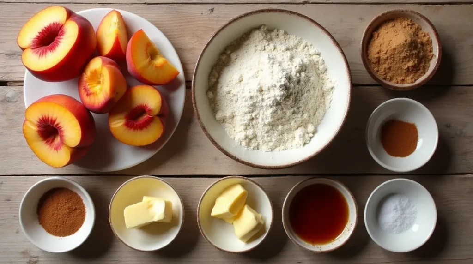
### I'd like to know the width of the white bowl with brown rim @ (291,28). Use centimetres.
17.2 centimeters

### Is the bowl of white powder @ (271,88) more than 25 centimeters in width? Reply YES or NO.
NO

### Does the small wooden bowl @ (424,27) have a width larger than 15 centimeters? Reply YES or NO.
NO

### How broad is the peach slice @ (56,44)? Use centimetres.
8.2 centimeters

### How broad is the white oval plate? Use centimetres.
18.0 centimeters

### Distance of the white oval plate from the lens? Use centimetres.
55.7 centimeters

